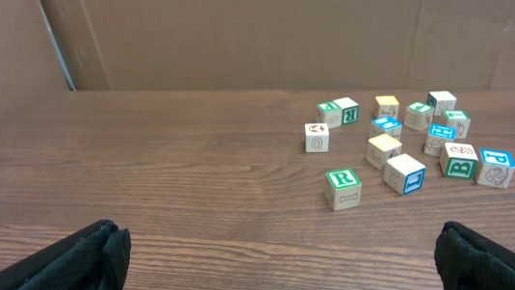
(1) To keep away from the blue-faced cube at (x=442, y=133), should the gripper head left or head right? Answer in JSON.
Solution: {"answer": "left"}
(2) In the camera image, which side of the green-bordered cube at (x=344, y=186) is the hand on: right or left? Answer in JSON.
Solution: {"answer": "left"}
(3) After the gripper moves 20 inches in its pointing direction, are the fingertips beyond the point level with the green-bordered cube at (x=344, y=186)? Answer in JSON.
Solution: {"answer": true}
